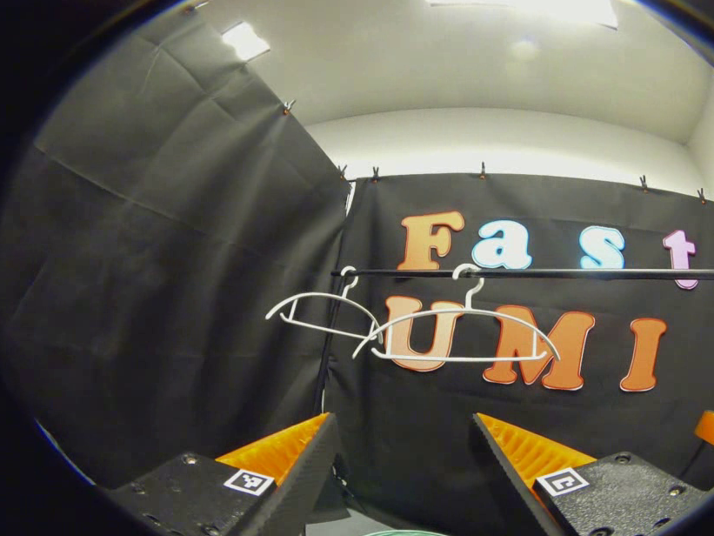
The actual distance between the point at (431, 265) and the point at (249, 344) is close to 0.752 metres.
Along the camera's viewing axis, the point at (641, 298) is 0.557 metres out.
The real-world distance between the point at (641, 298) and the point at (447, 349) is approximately 0.749 metres.
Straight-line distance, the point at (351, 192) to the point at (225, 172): 0.827 metres.
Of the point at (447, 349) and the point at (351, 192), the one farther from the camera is the point at (351, 192).
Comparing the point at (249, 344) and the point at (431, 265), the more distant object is the point at (431, 265).
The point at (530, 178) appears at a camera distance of 0.973 metres.
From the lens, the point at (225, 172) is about 0.747 metres away.
